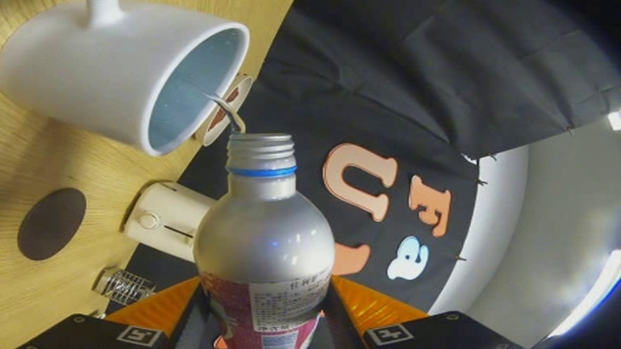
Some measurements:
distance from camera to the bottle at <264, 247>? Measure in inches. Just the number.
3.7

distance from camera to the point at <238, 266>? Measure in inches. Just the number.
3.6

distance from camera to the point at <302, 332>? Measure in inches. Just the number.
4.6

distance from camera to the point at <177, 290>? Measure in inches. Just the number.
4.2

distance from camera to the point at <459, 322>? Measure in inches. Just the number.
3.0

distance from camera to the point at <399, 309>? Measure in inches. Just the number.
3.9

